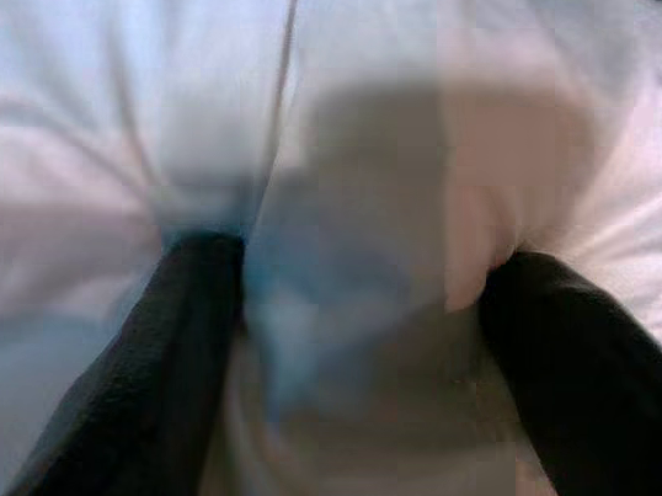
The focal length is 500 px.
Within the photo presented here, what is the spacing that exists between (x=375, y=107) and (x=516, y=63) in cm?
2.7

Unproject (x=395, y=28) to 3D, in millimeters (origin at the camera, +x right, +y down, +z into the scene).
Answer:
(11, -37, 82)

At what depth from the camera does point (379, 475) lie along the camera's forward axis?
8.4 centimetres

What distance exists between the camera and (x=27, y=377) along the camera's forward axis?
0.269 ft

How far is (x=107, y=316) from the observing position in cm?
8.8

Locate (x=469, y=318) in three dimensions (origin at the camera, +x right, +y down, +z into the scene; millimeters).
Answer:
(25, 13, 90)

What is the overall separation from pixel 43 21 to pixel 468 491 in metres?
0.11

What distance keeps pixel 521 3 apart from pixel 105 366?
0.09 meters

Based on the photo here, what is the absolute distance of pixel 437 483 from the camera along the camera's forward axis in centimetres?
8.6

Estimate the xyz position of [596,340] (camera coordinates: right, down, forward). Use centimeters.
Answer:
(3.6, 1.3, 6.9)

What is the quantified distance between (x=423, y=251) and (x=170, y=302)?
0.135ft

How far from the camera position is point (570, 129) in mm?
91

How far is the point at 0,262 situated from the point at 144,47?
0.04 m

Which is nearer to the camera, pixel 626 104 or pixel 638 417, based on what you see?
pixel 638 417

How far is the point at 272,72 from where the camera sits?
8.2cm

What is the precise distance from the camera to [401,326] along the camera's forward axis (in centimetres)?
8.4

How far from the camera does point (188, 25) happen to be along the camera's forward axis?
0.08 m

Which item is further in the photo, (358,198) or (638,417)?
(358,198)

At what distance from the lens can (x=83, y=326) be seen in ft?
0.28
